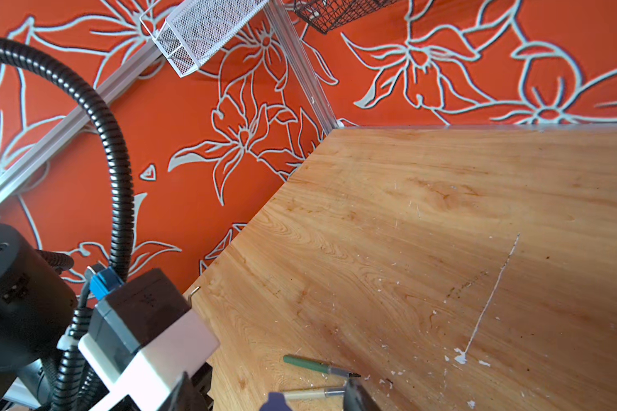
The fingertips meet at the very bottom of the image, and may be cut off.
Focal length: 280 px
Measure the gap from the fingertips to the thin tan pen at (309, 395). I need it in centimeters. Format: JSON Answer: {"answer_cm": 32.7}
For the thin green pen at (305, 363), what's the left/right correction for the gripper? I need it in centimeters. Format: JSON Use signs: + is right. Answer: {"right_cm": 5.8}
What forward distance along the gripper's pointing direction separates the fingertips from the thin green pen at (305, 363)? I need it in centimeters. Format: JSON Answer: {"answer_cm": 22.1}
